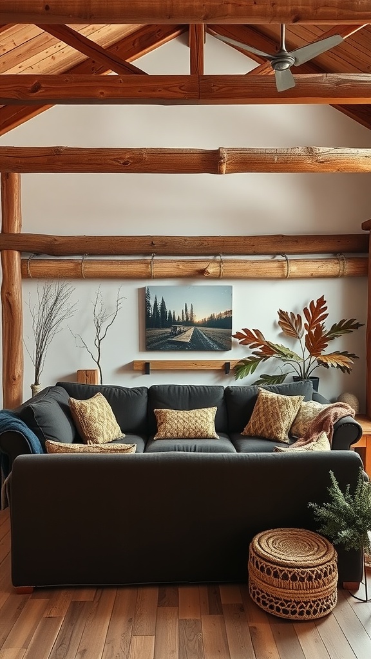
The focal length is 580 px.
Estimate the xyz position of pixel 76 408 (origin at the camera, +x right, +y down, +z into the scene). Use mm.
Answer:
(-918, 667, 4867)

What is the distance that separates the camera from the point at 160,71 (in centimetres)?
620

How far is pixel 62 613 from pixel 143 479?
777mm

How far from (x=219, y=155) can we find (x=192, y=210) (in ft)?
6.07

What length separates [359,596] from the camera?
123 inches

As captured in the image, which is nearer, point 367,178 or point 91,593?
point 91,593

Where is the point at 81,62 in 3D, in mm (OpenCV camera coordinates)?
(-1095, -2810, 6059)

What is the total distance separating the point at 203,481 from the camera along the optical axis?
123 inches

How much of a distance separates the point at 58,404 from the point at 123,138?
3104mm

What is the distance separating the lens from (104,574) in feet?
10.4

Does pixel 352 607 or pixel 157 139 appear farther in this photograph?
pixel 157 139

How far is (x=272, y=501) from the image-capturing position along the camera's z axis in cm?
316

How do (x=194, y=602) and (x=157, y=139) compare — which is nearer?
(x=194, y=602)

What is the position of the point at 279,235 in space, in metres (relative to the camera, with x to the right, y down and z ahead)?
(1.01, -1.02, 6.21)

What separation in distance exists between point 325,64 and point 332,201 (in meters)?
1.39

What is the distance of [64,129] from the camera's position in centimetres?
623

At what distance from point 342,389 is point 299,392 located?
3.82 feet

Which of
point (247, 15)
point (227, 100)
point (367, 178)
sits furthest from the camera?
point (367, 178)

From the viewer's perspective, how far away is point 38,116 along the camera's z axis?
6.23 metres

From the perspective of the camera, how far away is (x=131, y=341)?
20.7 ft

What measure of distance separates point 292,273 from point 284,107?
1.82 meters

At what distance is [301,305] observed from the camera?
634 centimetres

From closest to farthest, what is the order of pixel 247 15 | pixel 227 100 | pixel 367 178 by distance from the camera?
pixel 247 15
pixel 227 100
pixel 367 178
